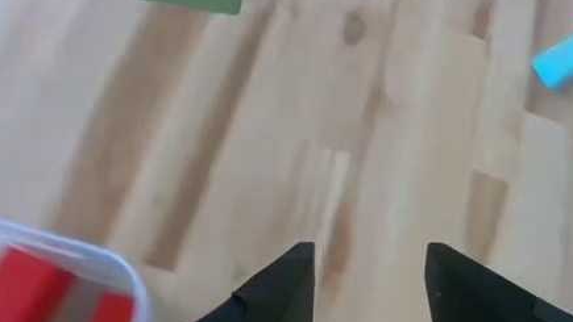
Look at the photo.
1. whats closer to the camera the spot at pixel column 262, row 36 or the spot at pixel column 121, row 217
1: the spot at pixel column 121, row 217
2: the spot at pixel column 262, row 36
1: the spot at pixel column 121, row 217
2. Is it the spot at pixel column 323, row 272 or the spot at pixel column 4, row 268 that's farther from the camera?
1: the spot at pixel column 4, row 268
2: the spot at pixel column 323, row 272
2: the spot at pixel column 323, row 272
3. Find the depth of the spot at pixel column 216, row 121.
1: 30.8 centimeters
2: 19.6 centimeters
1: 30.8 centimeters
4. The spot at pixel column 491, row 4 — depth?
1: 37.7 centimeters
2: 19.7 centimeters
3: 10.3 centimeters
1: 37.7 centimeters
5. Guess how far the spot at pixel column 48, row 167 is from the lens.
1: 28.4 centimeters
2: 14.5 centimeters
1: 28.4 centimeters
